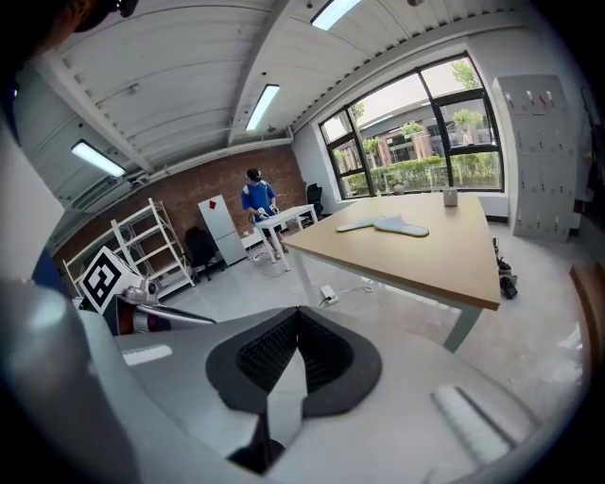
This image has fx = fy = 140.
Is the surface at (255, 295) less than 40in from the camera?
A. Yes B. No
B
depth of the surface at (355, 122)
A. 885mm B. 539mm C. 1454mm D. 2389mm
D
